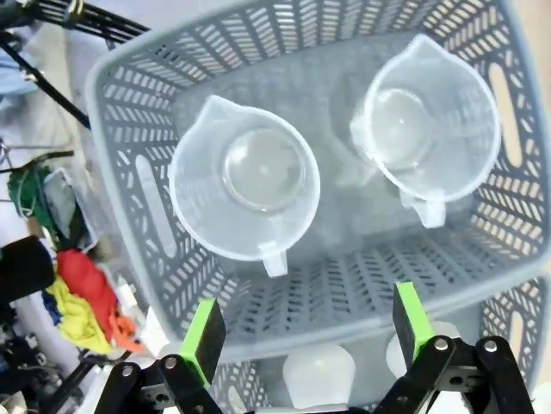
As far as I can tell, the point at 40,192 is 113.3 cm from the camera.
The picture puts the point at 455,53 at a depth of 23.1 cm.
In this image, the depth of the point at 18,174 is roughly 109.7 cm.
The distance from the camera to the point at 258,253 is 20.2 cm.
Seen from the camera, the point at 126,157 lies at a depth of 20.8 cm.
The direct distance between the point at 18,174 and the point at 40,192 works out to 16.3 cm.
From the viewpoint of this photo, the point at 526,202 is 19.6 cm away.
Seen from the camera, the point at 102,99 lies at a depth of 18.5 cm.
